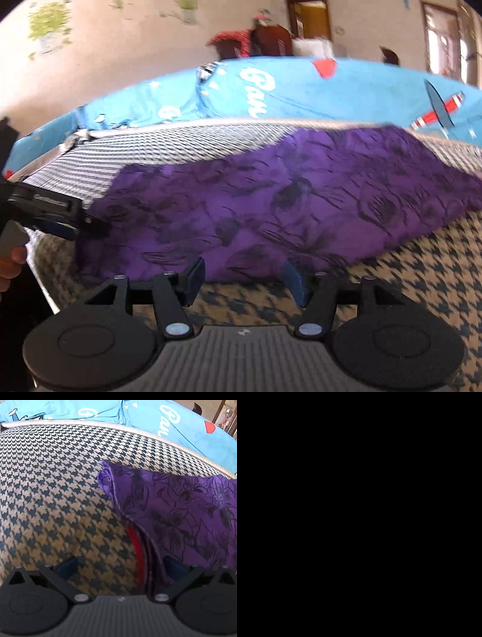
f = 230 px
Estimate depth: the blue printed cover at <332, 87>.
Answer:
~46.0 cm
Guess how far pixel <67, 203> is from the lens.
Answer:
~16.0 cm
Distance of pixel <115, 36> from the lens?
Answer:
~112.1 cm
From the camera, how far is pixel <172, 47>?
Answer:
~150.5 cm
